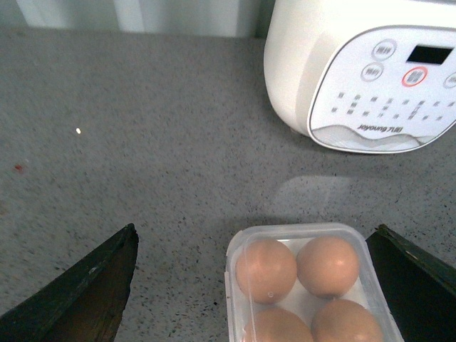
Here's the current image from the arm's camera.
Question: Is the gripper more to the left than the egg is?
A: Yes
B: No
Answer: A

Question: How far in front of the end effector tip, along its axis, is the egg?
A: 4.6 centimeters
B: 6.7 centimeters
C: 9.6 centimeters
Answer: A

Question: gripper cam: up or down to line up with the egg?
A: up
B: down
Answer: B

